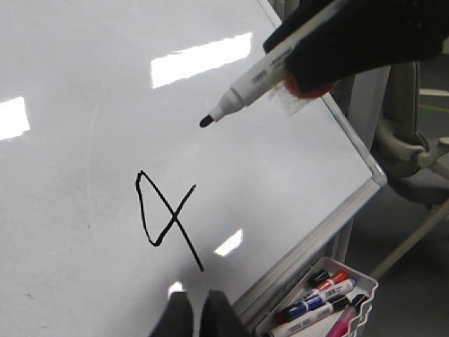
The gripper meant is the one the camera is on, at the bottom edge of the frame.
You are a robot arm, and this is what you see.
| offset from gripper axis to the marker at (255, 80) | Right: 1.2 inches, then up: 1.9 inches |
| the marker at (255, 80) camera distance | 8.8 inches |
